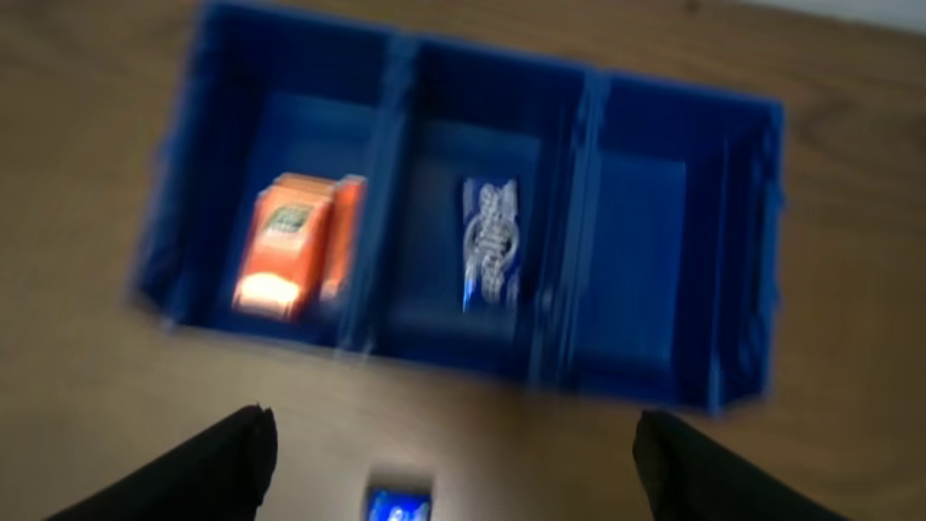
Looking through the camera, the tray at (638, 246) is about 313 mm away.
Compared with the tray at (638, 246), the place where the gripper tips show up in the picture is lower.
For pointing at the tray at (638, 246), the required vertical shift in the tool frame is down.
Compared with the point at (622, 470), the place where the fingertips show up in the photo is higher.
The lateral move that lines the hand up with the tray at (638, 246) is 113 mm right.
